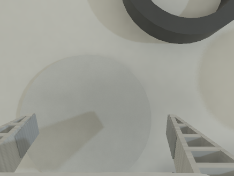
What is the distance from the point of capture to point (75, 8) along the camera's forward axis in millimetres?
157

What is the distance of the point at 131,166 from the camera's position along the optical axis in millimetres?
150

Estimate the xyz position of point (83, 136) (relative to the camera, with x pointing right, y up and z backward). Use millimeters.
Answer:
(-25, -36, -148)

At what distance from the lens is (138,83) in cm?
14.8

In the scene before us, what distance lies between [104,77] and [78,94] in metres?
0.023

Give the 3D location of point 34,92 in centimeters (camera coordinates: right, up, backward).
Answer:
(-6.1, -0.3, -15.0)

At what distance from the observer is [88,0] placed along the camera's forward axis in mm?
157

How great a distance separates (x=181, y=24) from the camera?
0.426 ft

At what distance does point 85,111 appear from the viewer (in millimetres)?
148

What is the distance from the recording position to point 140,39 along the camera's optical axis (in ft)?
0.506

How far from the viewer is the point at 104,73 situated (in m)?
0.149

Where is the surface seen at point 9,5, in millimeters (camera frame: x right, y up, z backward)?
(-85, 66, -158)

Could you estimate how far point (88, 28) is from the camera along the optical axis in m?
0.156
